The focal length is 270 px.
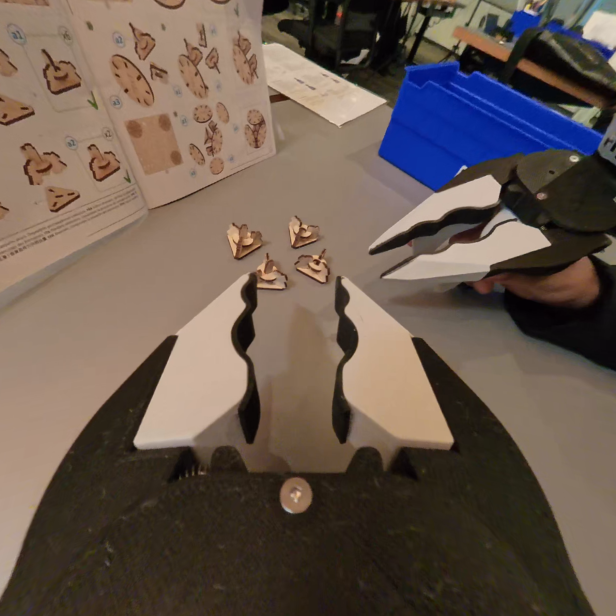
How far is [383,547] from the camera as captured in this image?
0.044 meters

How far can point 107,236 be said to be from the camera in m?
0.209

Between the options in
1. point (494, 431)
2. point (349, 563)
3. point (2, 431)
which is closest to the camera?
point (349, 563)

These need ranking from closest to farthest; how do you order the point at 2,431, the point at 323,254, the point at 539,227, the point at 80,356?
1. the point at 2,431
2. the point at 80,356
3. the point at 539,227
4. the point at 323,254

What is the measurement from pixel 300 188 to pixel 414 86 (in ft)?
0.627

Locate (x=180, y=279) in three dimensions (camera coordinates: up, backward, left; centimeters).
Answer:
(2.2, -20.5, 9.8)

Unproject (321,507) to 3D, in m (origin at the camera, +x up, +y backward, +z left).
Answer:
(-0.035, -0.049, -0.002)

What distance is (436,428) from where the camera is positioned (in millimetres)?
67

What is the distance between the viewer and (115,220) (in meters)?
0.206

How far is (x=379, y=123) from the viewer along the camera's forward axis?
496mm

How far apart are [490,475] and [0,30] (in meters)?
0.265

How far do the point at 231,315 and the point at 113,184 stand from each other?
17.6 centimetres

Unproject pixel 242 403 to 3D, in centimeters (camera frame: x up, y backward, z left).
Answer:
(-2.5, -7.1, 1.7)

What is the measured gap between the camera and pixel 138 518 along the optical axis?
46 millimetres

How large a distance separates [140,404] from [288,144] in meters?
0.385

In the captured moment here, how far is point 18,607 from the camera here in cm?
4.0

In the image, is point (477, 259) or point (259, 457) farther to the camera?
point (477, 259)

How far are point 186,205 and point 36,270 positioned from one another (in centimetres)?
12.5

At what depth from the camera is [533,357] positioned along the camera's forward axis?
0.861 feet

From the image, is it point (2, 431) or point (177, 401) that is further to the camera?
point (2, 431)

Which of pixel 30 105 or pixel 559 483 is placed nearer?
pixel 30 105

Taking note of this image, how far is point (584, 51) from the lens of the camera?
109.3 cm

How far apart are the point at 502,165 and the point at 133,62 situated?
0.271m
